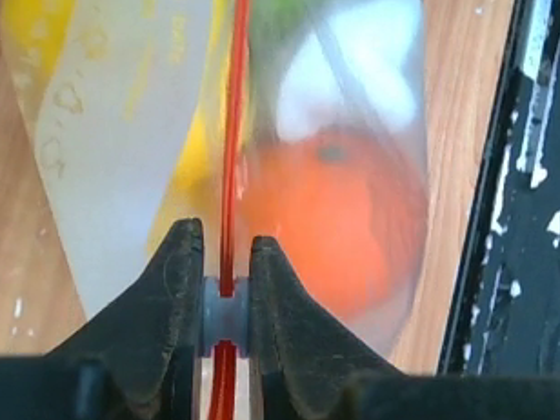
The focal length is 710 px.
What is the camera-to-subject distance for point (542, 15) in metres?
0.41

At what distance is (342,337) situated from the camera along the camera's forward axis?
9.1 centimetres

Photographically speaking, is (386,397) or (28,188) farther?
(28,188)

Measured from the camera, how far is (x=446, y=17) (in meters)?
0.39

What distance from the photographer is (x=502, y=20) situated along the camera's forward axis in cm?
39.9

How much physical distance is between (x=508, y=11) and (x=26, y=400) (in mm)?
410

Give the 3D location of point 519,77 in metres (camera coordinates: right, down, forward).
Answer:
(0.133, -0.074, 0.400)

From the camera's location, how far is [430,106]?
1.267 ft

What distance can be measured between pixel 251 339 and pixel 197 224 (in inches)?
1.32

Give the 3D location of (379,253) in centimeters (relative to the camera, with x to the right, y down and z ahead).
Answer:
(3.1, 1.3, 23.0)

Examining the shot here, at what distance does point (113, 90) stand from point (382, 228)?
0.10 meters

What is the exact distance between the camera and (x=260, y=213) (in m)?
0.21

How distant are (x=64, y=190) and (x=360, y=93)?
9.8 centimetres

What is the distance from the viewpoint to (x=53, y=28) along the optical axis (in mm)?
195

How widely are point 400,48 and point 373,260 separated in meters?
0.07

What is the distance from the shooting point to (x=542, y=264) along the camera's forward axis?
1.290 feet

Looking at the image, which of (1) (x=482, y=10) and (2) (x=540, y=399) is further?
(1) (x=482, y=10)

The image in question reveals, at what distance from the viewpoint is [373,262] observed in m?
0.23

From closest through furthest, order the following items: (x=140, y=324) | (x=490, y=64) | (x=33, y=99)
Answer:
(x=140, y=324)
(x=33, y=99)
(x=490, y=64)

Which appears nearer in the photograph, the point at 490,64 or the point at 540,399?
the point at 540,399

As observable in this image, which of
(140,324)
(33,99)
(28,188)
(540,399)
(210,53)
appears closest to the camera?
(540,399)

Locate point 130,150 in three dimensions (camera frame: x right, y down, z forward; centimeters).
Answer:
(-3.8, -1.5, 17.8)

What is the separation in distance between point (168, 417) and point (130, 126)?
0.12 m
